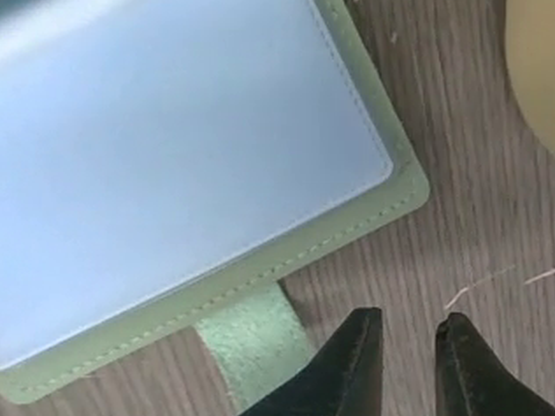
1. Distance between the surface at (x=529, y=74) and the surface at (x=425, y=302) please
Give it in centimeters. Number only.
6.7
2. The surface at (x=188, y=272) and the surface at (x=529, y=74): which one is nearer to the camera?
surface at (x=529, y=74)
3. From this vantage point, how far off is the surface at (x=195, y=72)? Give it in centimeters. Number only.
14.9
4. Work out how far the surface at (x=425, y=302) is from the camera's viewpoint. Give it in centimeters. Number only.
18.4
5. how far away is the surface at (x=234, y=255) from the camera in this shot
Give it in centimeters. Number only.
16.9
